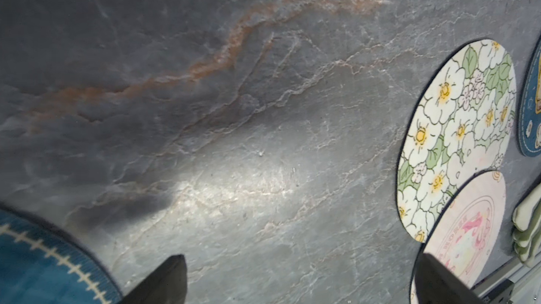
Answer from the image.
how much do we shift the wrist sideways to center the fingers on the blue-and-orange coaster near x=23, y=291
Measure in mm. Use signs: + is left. +102
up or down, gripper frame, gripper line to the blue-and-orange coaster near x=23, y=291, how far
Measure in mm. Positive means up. -6
